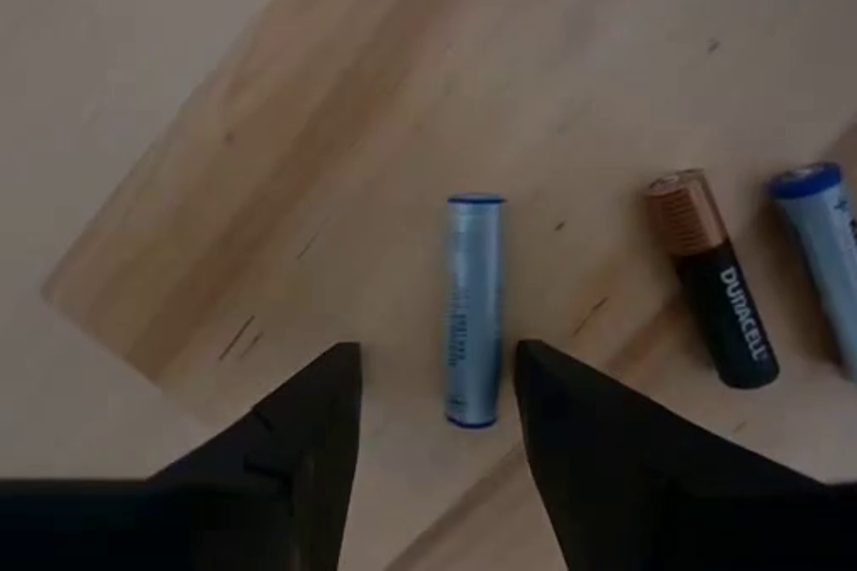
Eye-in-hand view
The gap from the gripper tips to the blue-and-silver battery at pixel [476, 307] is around 1.6 cm.
